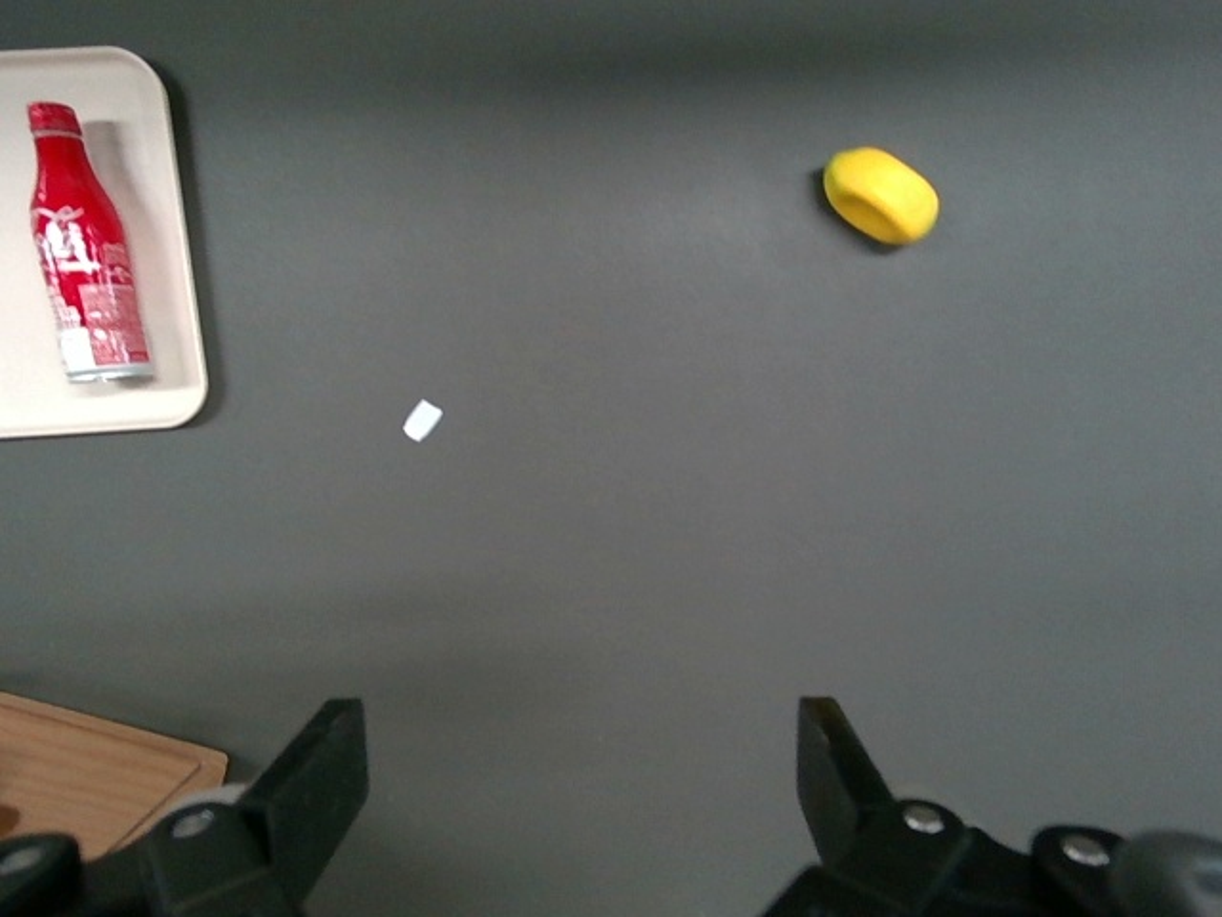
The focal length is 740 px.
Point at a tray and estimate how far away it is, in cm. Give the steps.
Pixel: (60, 411)
Endpoints: (104, 48), (104, 430)
Apparent size = 430 - 48 = 382 px
True size ≈ 27.5 cm
Distance = focal length * true size / apparent size = 740 * 27.5 / 382 = 53.3 cm
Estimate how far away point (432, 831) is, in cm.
60.1
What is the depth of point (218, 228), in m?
0.542
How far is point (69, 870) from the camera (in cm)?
9.2
